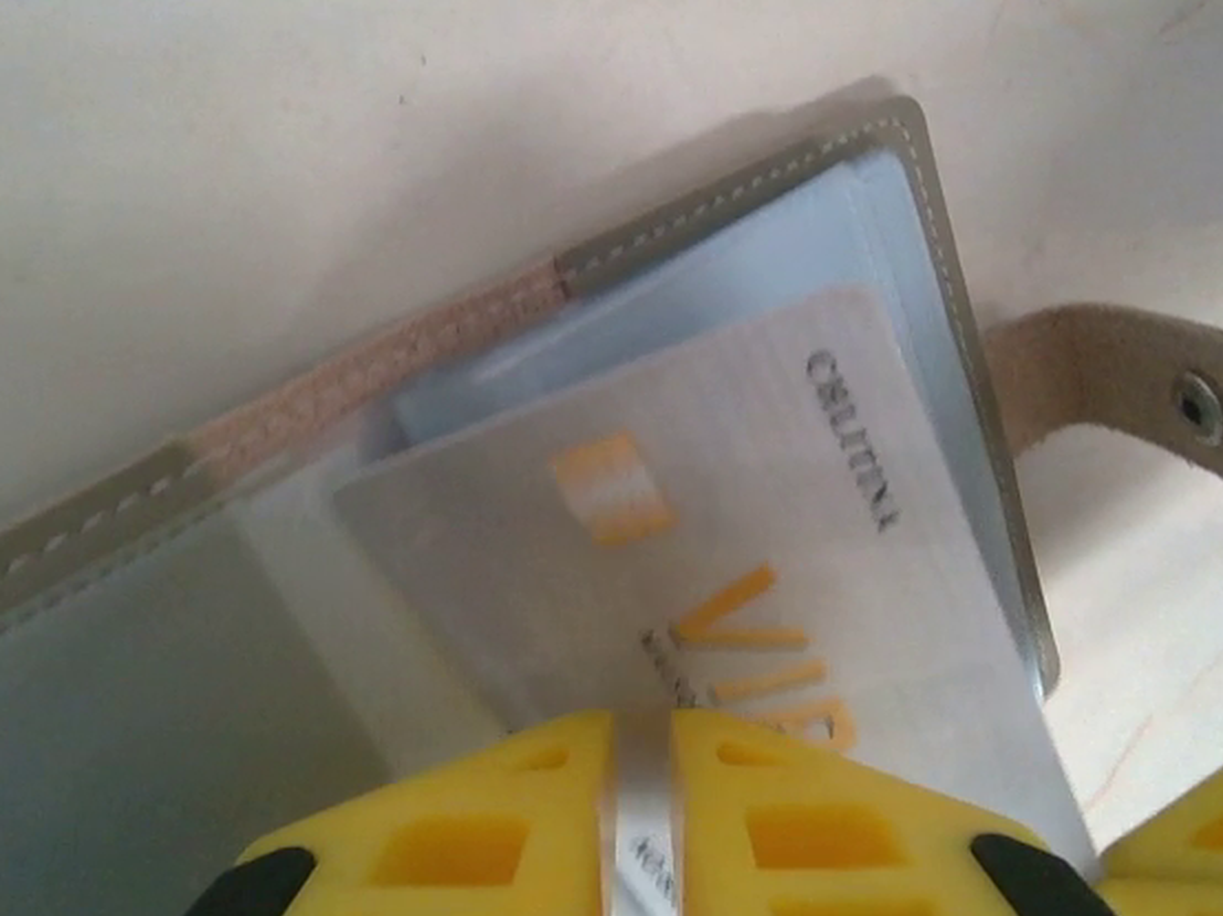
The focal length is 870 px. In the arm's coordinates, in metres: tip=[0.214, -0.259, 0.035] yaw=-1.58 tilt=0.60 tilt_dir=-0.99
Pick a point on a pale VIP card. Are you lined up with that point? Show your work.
Pale VIP card: at (722, 524)
Spot straight below the gripper: (640, 749)
Gap right in the picture ~ 0.003 m
Gap up in the picture ~ 0.027 m
Picture right, in the arm's axes = (cos(yaw), sin(yaw)) = (cos(-1.58), sin(-1.58)) = (-0.009, -1.000)
Picture up, in the arm's axes = (-sin(yaw), cos(yaw)) = (1.000, -0.009)
Move = gap right * picture right + gap up * picture up = 0.003 * (-0.009, -1.000) + 0.027 * (1.000, -0.009) = (0.027, -0.003) m
Target = tip + move = (0.214, -0.259) + (0.027, -0.003) = (0.241, -0.262) m
Distance to move = sqrt(0.027**2 + (-0.003)**2) = 0.027 m
Lined up (within 0.02 m)? 0.027 >= 0.02, so no
